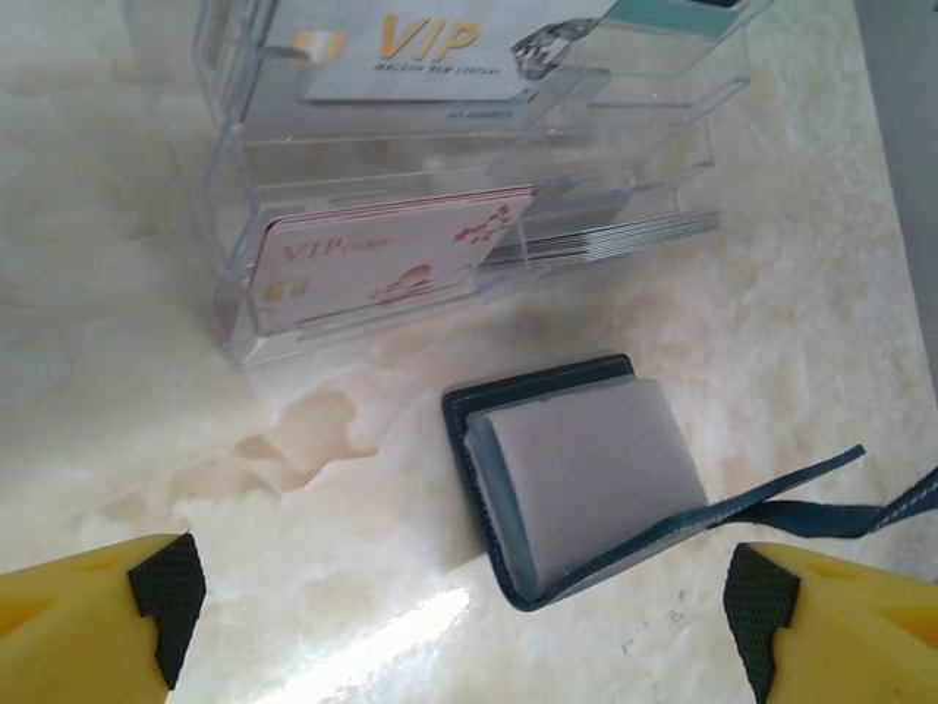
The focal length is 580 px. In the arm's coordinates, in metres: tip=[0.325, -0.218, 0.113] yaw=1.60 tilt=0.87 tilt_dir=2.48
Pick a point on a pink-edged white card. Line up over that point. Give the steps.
Pink-edged white card: at (384, 257)
Where the gripper would land: (263, 516)
Offset right in the picture ≈ 0.017 m
Offset up in the picture ≈ 0.075 m
Picture right, in the arm's axes = (cos(yaw), sin(yaw)) = (cos(1.60), sin(1.60)) = (-0.029, 1.000)
Picture up, in the arm's axes = (-sin(yaw), cos(yaw)) = (-1.000, -0.029)
Move = offset right × picture right + offset up × picture up = 0.017 × (-0.029, 1.000) + 0.075 × (-1.000, -0.029) = (-0.075, 0.015) m
New position = tip + move = (0.325, -0.218) + (-0.075, 0.015) = (0.250, -0.203) m
Length of the move = √((-0.075)² + 0.015²) = 0.076 m
Lined up already (within 0.02 m)? 0.076 ≥ 0.02, so no
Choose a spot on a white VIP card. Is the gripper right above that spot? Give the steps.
White VIP card: at (427, 41)
Where the gripper would land: (263, 516)
Offset right in the picture ≈ 0.003 m
Offset up in the picture ≈ 0.110 m
Picture right, in the arm's axes = (cos(yaw), sin(yaw)) = (cos(1.60), sin(1.60)) = (-0.029, 1.000)
Picture up, in the arm's axes = (-sin(yaw), cos(yaw)) = (-1.000, -0.029)
Move = offset right × picture right + offset up × picture up = 0.003 × (-0.029, 1.000) + 0.110 × (-1.000, -0.029) = (-0.110, 0.000) m
New position = tip + move = (0.325, -0.218) + (-0.110, 0.000) = (0.215, -0.218) m
Length of the move = √((-0.110)² + 0.000²) = 0.110 m
Lined up (within 0.02 m)? 0.110 ≥ 0.02, so no
